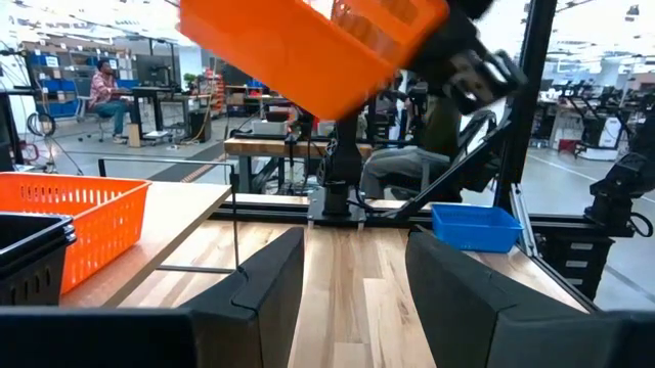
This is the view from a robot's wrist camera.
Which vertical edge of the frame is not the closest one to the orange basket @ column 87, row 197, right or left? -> right
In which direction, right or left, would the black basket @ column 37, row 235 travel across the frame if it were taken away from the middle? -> left
